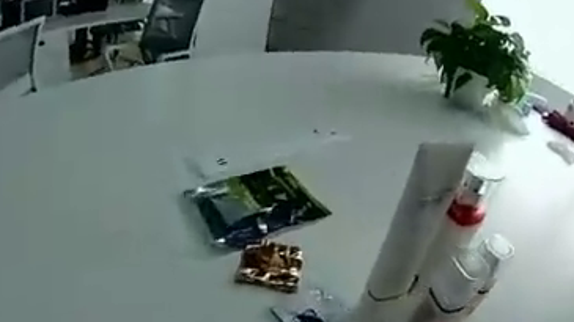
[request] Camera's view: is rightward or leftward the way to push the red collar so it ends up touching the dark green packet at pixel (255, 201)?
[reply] leftward
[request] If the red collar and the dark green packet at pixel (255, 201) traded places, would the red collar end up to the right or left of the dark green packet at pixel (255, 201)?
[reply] left
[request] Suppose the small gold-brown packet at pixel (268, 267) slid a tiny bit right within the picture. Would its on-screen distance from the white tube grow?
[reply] no
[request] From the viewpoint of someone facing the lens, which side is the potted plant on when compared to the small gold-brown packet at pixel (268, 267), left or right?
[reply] left
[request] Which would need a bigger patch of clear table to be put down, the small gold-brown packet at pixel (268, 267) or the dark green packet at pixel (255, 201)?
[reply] the dark green packet
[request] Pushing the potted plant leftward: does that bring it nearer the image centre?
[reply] yes
